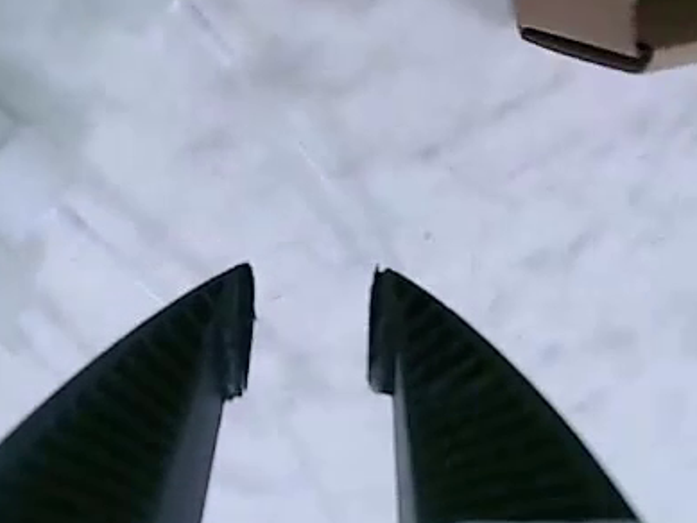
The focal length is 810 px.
<question>camera to pixel <361, 13> distance pls</question>
<answer>Roughly 0.203 m.</answer>
<question>Which one is less deep in the scene, pixel <488, 258> or pixel <163, 138>?</question>
<answer>Pixel <163, 138>.</answer>
<question>How far is pixel <626, 233> from me, looking through this camera?</question>
<answer>Roughly 0.241 m.</answer>
<question>Is the separation between pixel <472, 40> and the camera under 0.093 m? Answer yes or no.</question>
<answer>No.</answer>
